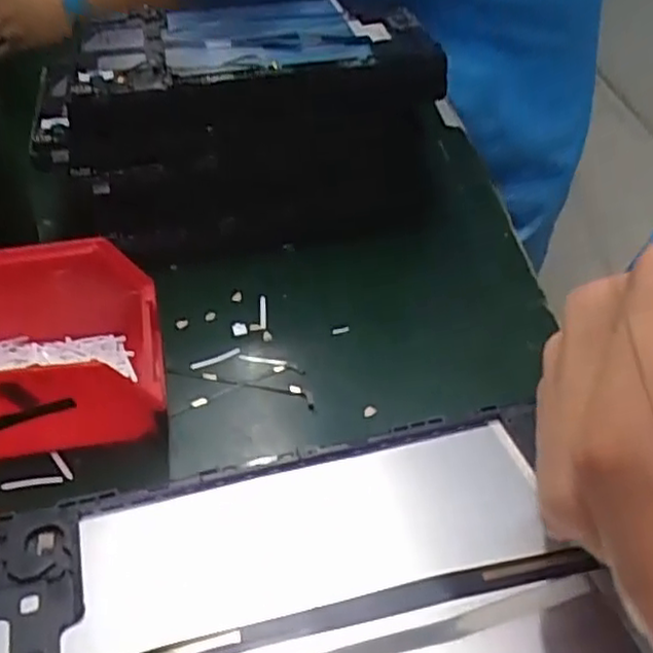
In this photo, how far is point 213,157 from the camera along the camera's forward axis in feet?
1.643

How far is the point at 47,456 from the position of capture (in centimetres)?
39.2

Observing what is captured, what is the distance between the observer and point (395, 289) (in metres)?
0.512

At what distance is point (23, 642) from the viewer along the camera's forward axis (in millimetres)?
170

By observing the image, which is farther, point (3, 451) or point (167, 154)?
point (167, 154)

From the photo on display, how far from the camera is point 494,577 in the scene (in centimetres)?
17.5

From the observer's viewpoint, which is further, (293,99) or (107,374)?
(293,99)

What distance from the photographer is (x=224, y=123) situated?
0.493 m

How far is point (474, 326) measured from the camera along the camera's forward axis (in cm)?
49.5

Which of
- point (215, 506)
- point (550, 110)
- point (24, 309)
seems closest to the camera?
point (215, 506)

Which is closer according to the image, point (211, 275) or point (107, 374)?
point (107, 374)

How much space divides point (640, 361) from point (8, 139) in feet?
1.433

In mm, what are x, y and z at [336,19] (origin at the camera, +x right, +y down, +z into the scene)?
(7, -239, 586)

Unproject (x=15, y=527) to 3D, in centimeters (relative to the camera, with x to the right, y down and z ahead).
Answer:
(-8.7, 5.6, 19.5)

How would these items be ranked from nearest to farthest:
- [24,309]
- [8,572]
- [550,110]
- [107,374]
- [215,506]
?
1. [8,572]
2. [215,506]
3. [107,374]
4. [24,309]
5. [550,110]

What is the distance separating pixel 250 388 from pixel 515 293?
20.2cm

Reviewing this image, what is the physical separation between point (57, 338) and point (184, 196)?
0.131 metres

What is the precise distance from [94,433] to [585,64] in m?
0.726

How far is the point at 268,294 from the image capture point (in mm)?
504

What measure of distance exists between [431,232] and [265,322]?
0.530ft

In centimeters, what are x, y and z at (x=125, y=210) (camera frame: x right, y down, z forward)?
(-13.7, -7.9, 49.4)

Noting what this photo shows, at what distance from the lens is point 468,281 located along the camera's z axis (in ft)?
1.758

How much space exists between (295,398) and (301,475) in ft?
0.693
